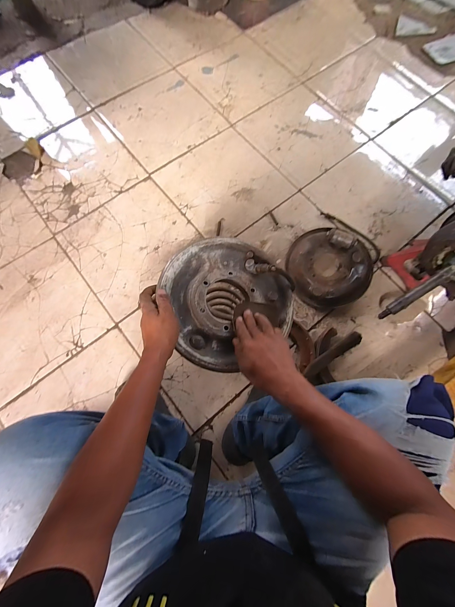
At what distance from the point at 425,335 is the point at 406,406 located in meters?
0.576

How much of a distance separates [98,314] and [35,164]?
0.670m

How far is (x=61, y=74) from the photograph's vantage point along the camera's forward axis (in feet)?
3.417

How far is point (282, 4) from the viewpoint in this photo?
3.924ft

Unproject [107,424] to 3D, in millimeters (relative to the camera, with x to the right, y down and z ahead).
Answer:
(-158, 158, 324)

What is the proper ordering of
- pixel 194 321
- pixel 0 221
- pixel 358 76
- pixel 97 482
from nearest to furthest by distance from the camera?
pixel 97 482 < pixel 194 321 < pixel 0 221 < pixel 358 76

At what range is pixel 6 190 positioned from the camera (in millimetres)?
917

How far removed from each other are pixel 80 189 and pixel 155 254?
0.405 metres

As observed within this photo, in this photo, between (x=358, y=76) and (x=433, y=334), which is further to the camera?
(x=358, y=76)

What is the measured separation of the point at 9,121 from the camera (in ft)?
3.176

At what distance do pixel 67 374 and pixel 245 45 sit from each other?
1533mm

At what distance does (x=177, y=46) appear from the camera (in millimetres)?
1094

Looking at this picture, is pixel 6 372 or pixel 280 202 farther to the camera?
pixel 280 202

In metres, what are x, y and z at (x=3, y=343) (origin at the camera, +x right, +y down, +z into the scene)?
(-0.692, 0.122, 0.765)

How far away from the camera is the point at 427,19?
1.164 metres

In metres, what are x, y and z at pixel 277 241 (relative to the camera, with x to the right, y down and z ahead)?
(0.180, -0.223, 0.871)

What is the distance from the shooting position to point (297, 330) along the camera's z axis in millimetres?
763

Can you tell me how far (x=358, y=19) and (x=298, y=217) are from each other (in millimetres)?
1127

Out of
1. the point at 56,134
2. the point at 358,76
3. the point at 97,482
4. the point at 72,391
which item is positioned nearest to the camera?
the point at 97,482

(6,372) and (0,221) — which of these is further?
(0,221)

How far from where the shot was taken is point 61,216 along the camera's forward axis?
2.929 ft

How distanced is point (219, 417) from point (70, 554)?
51.0cm

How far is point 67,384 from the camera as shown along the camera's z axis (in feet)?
2.413
